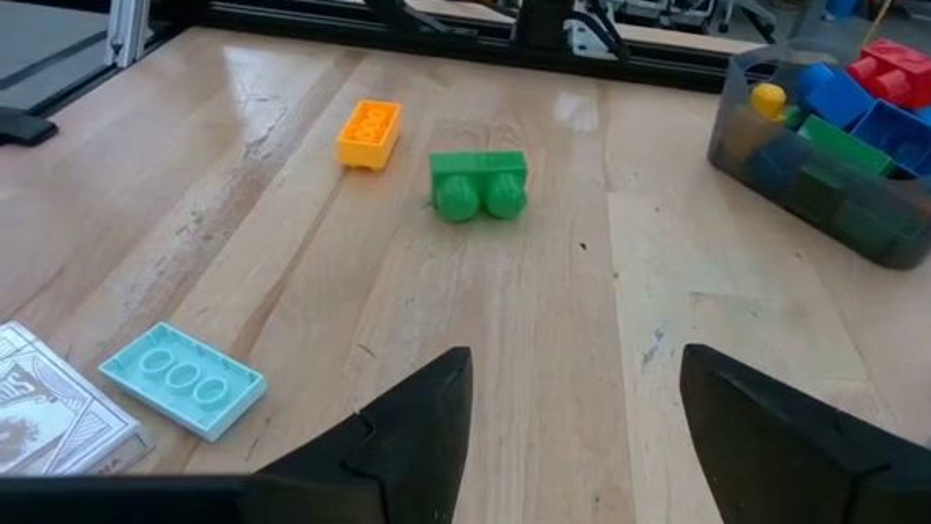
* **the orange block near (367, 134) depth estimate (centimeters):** 37.9
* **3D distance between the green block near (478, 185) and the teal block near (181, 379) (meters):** 0.196
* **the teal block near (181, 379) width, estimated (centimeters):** 3.5
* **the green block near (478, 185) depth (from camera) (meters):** 0.344
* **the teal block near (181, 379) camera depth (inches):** 9.2
